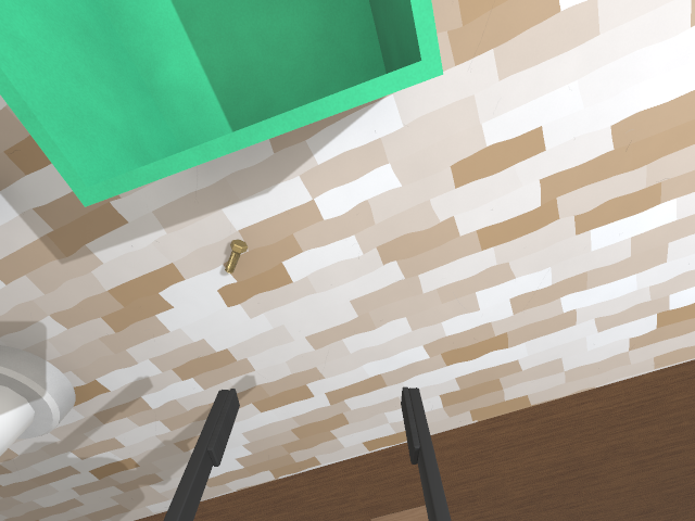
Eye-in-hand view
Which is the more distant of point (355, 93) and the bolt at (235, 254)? the bolt at (235, 254)
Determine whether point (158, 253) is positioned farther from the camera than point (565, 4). yes
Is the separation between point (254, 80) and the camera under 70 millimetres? no
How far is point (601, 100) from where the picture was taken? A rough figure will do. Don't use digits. one hundred seventy-three millimetres
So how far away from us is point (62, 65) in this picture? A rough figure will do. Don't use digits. one hundred fifteen millimetres
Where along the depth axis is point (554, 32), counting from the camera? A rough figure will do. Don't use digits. one hundred fifty-eight millimetres
